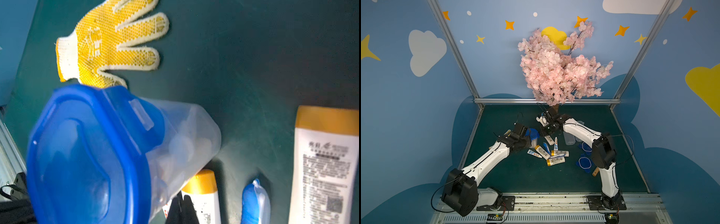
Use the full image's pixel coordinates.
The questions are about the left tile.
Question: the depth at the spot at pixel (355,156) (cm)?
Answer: 13.3

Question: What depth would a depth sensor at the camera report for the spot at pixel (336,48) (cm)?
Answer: 15.3

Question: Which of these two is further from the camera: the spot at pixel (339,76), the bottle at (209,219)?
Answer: bottle at (209,219)

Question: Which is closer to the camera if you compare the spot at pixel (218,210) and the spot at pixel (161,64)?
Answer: spot at pixel (218,210)

